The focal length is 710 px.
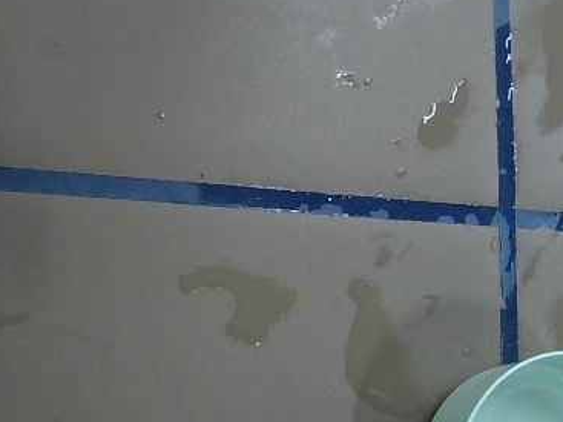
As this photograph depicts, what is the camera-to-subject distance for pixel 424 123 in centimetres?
35.6

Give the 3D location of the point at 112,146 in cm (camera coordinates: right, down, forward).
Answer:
(-7.2, -2.7, 30.2)

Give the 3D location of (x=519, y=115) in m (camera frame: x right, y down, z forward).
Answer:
(0.123, -0.049, 0.376)

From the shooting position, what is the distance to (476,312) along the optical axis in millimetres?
353

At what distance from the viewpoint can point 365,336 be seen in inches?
13.06

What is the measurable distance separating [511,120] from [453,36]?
0.053 metres

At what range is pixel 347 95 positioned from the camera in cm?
34.3

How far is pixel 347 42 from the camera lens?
13.64 inches

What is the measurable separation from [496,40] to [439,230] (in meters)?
0.107

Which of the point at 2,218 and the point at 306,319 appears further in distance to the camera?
the point at 306,319

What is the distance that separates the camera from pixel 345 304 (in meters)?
0.330

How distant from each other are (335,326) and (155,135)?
0.387ft

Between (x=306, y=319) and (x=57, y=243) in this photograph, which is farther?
(x=306, y=319)

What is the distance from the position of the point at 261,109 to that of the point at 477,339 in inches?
6.06

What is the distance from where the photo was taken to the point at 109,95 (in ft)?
0.998

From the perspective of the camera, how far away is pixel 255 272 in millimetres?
317

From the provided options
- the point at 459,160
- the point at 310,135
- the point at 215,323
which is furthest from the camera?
the point at 459,160

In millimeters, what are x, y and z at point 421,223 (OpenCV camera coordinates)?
(68, 6, 349)

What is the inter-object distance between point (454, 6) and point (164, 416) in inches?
9.69

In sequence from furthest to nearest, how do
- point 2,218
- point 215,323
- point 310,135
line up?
1. point 310,135
2. point 215,323
3. point 2,218

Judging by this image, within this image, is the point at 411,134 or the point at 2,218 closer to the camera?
the point at 2,218

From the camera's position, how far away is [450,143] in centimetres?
36.0

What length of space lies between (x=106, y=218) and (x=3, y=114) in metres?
0.059
